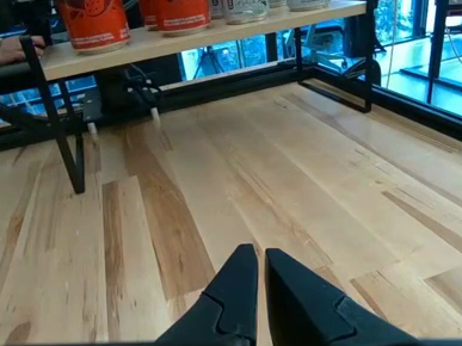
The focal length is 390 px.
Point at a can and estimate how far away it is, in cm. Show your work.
Position in the image: (90, 4)
Endpoints: (63, 20), (122, 6)
Apparent span = √((122 − 63)² + (20 − 6)²) = 61 px
Actual span ≈ 6.4 cm
Depth = focal length × actual span ÷ apparent span = 390 × 6.4 ÷ 61 = 40.9 cm
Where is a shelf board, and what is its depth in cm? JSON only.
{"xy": [66, 63], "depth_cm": 39.9}
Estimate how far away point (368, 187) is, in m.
0.389
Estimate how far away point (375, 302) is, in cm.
26.6
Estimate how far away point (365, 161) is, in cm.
43.5
